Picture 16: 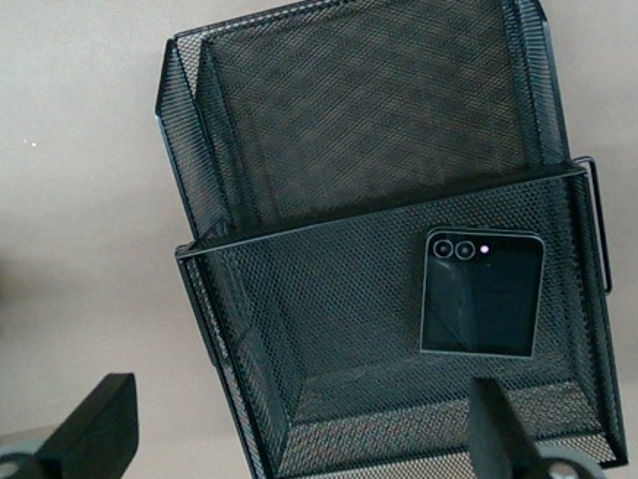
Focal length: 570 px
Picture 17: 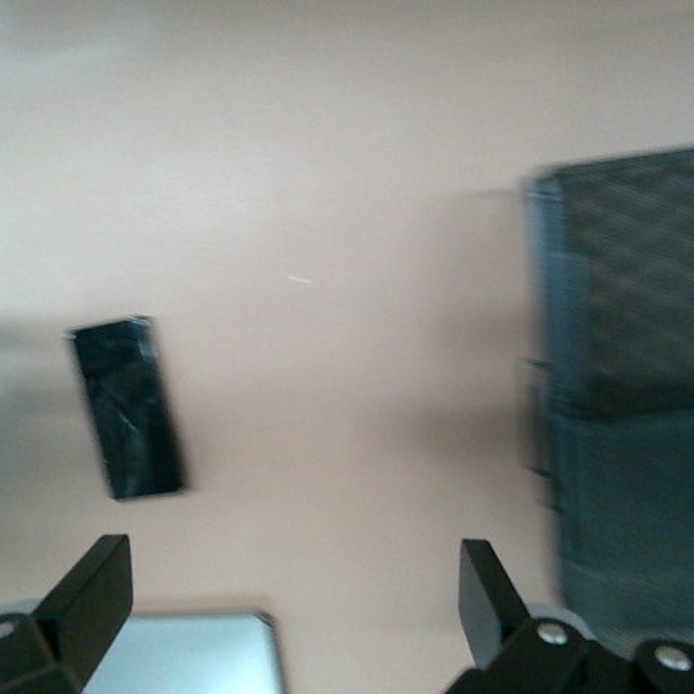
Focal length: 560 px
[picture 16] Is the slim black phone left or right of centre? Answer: right
